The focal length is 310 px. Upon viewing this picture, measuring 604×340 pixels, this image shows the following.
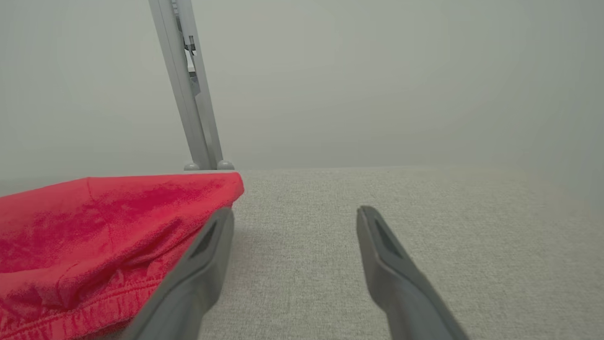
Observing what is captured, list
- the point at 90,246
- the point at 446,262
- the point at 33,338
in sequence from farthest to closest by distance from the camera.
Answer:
the point at 446,262 → the point at 90,246 → the point at 33,338

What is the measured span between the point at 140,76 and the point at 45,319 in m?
0.566

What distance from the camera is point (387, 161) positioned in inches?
26.08

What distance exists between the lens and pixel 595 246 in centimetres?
24.7

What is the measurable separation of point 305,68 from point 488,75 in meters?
0.331

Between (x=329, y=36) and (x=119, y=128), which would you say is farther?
(x=119, y=128)

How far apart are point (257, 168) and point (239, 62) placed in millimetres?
225

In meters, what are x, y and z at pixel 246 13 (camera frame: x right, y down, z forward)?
(-0.099, -0.275, 0.555)

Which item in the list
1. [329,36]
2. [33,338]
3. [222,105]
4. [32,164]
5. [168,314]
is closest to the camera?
[168,314]

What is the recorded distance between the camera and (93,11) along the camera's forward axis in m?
0.555

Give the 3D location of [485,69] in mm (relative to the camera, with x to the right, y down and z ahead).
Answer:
(329, -179, 568)

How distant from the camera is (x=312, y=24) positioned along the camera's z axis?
55.5 cm

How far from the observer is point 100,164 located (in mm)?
707

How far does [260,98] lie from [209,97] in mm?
107

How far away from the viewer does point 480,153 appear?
0.640 m

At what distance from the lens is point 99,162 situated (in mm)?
704

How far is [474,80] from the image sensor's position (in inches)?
22.74

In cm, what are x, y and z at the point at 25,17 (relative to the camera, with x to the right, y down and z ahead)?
(-52.7, -29.1, 56.2)

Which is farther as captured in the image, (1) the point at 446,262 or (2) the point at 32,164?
(2) the point at 32,164

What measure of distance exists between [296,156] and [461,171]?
368mm

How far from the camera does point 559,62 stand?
0.550 meters

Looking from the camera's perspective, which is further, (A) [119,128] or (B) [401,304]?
(A) [119,128]

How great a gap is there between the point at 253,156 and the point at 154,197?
1.585 ft
